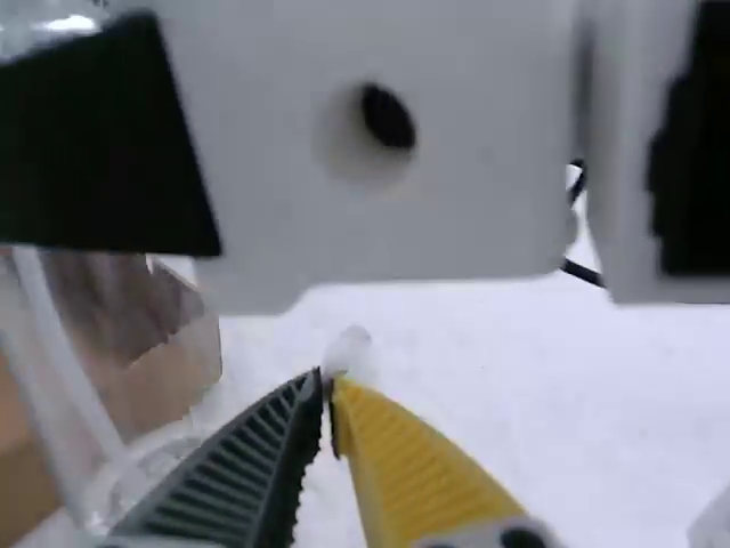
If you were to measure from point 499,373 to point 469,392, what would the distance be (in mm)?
26

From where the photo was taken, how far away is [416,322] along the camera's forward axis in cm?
35.1

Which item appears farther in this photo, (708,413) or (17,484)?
(708,413)

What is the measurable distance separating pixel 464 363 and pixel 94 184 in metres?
0.278

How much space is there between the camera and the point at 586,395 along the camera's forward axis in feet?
1.028

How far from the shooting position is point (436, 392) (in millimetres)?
304

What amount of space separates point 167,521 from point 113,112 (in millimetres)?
61

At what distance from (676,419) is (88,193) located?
335mm

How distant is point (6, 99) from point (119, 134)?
1.6 cm

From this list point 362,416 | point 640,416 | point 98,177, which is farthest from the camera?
point 640,416

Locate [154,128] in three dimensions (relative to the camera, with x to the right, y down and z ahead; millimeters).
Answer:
(-29, -20, 70)

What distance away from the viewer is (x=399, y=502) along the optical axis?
0.088m

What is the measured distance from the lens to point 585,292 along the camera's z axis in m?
0.404

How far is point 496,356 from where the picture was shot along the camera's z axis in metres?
0.331

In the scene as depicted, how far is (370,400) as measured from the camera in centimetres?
11.9

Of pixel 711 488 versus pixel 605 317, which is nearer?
pixel 711 488

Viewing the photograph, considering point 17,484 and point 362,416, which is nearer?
point 362,416

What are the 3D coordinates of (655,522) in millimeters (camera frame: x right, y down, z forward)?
(141, 120, 251)

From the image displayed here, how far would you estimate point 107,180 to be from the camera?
0.243 feet

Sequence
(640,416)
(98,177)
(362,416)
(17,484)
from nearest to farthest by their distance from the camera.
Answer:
(98,177)
(362,416)
(17,484)
(640,416)

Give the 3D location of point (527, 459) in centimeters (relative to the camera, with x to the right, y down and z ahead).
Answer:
(8.5, 9.6, 27.3)

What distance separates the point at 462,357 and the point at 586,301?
0.131 meters

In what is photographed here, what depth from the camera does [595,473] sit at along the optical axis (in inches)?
10.62
